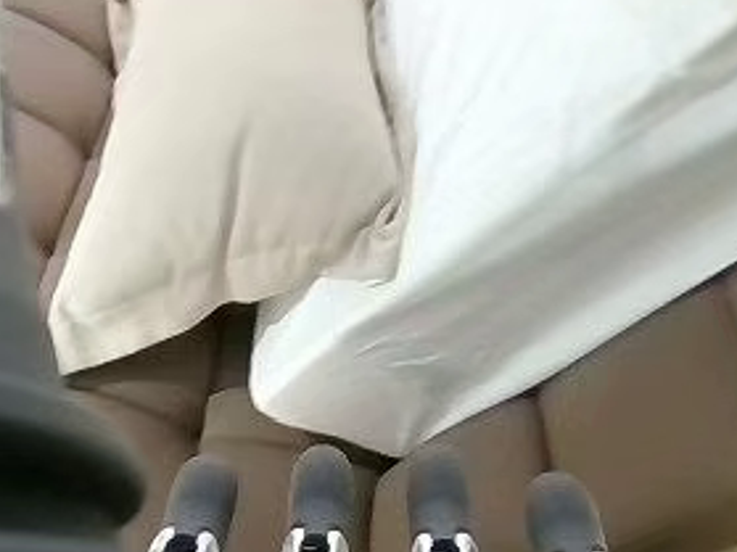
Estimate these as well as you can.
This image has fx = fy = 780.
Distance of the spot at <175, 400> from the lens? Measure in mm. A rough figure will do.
837 mm
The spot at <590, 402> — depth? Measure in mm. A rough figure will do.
688 mm
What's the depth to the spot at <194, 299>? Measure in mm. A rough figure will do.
816 mm
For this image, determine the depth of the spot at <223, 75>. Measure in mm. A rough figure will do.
855 mm
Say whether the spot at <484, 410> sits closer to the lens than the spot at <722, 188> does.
No
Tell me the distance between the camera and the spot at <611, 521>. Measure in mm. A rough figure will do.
634 mm
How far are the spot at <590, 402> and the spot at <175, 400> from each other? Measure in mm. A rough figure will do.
431 mm
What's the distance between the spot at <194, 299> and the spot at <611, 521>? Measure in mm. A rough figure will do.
457 mm
